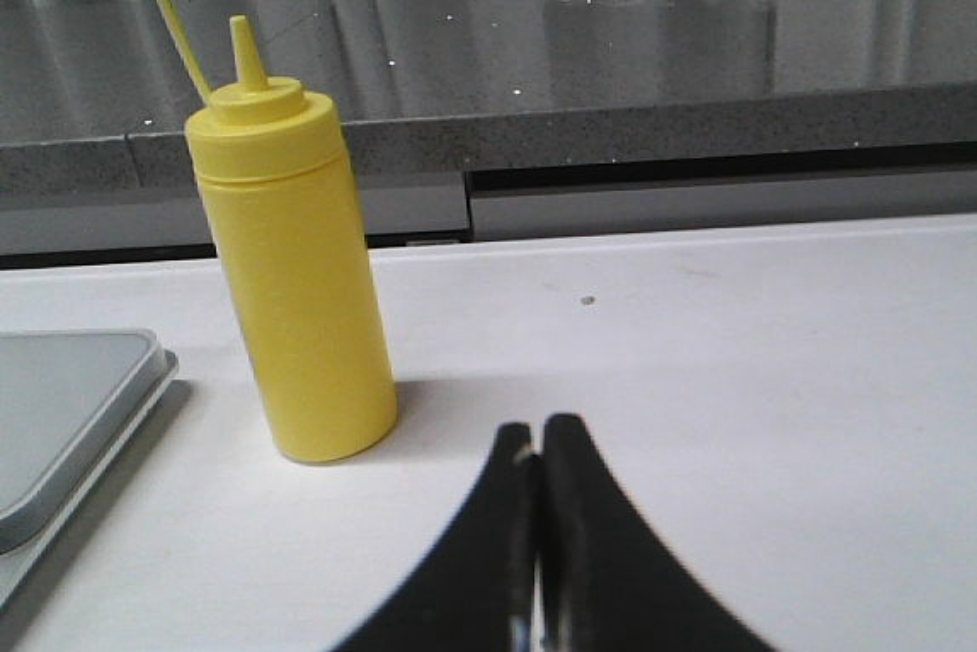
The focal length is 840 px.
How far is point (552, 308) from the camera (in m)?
0.510
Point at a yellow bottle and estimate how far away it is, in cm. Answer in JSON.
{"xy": [293, 288], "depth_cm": 35.3}
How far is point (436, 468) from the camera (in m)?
0.388
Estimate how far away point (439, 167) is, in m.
0.575
